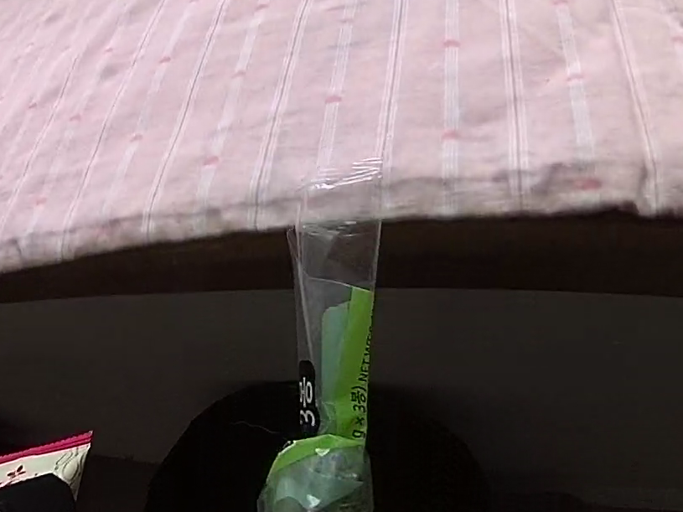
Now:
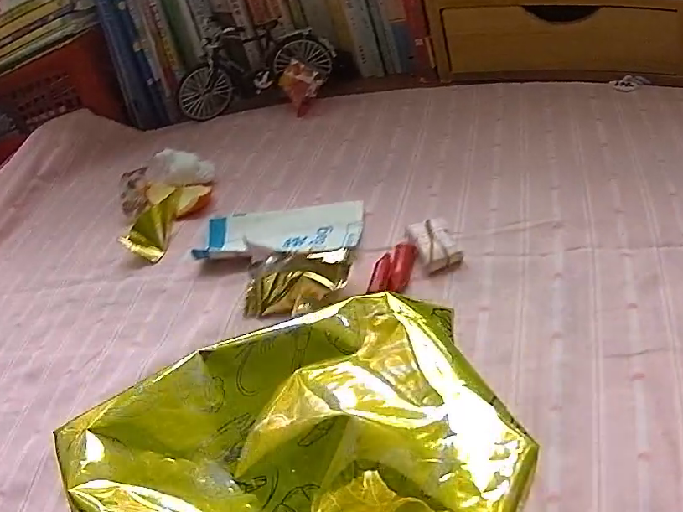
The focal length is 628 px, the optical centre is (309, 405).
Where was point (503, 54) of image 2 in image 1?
out of view
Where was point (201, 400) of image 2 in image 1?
out of view
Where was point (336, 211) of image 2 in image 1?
out of view
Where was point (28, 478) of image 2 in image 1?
[61, 81]
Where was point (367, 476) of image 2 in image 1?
out of view
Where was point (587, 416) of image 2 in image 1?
out of view
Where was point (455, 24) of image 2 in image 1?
out of view
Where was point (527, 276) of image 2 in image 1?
out of view
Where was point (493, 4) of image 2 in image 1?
out of view
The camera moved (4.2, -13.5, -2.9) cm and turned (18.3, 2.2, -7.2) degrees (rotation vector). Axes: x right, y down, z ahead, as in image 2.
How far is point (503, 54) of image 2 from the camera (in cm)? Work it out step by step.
In image 1: out of view, so can't triangulate
Estimated depth ≈ 51.7 cm
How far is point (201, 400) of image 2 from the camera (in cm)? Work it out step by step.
In image 1: out of view, so can't triangulate
Estimated depth ≈ 17.3 cm
